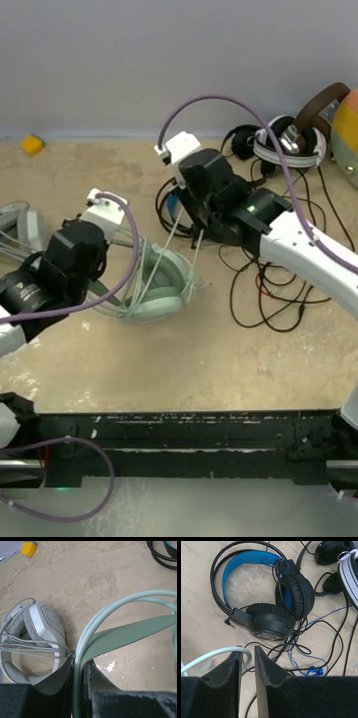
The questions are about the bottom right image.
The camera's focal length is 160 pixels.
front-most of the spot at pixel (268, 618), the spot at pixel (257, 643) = the spot at pixel (268, 618)
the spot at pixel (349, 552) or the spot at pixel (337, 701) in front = the spot at pixel (337, 701)
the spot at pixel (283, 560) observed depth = 0.345m
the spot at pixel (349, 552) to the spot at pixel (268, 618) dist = 0.259m
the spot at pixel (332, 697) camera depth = 0.033m
